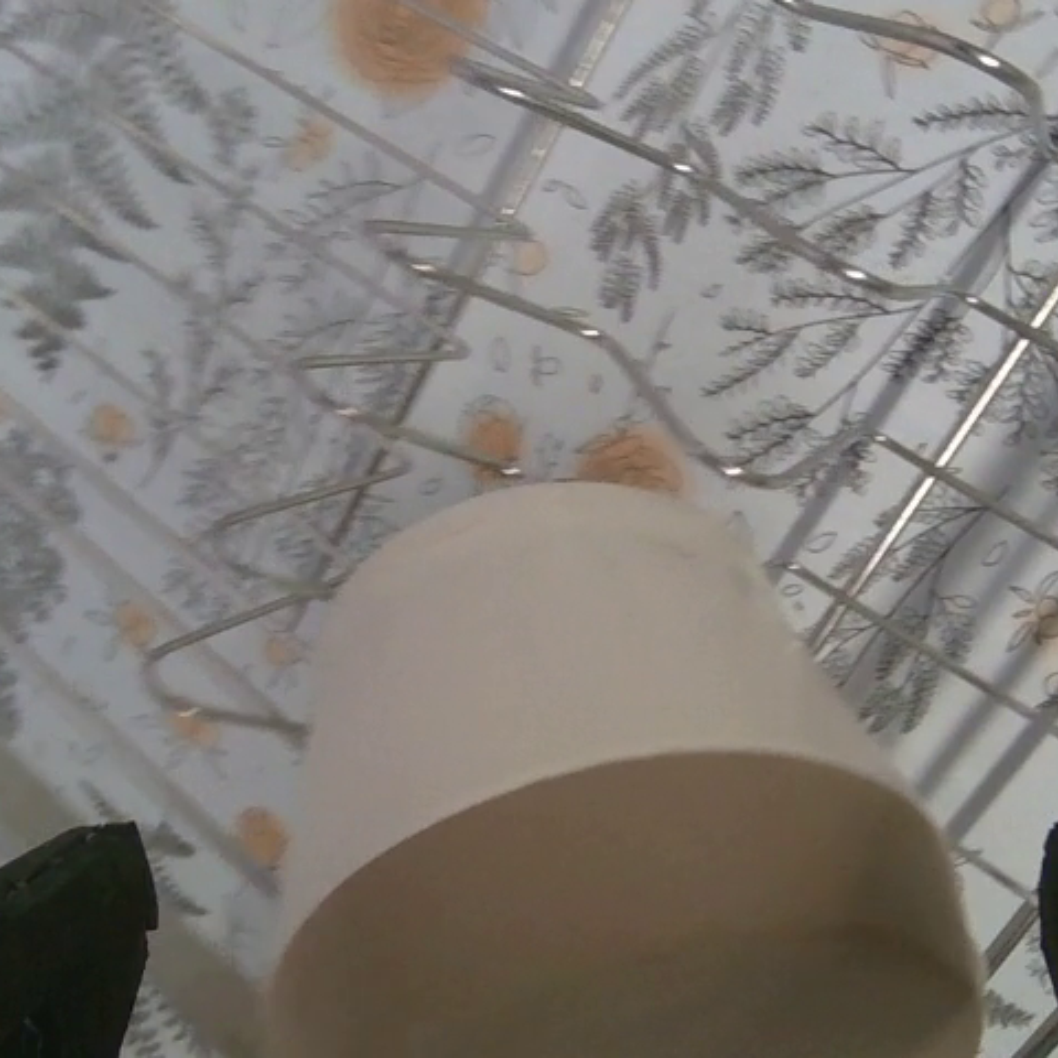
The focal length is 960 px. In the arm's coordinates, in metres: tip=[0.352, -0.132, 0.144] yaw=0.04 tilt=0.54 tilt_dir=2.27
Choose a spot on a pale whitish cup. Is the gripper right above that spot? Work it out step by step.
Pale whitish cup: pixel (622, 869)
Going straight down, the gripper lands at: (604, 855)
Gap right in the picture ≈ 0.001 m
Gap up in the picture ≈ -0.001 m
Picture right, in the arm's axes = (cos(yaw), sin(yaw)) = (cos(0.04), sin(0.04)) = (0.999, 0.040)
Picture up, in the arm's axes = (-sin(yaw), cos(yaw)) = (-0.040, 0.999)
Move = gap right · picture right + gap up · picture up = 0.001 · (0.999, 0.040) + (-0.001) · (-0.040, 0.999) = (0.001, -0.001) m
New position = tip + move = (0.352, -0.132) + (0.001, -0.001) = (0.353, -0.133) m
Distance to move = √(0.001² + (-0.001)²) = 0.001 m
Lined up (within 0.02 m)? 0.001 < 0.02, so yes
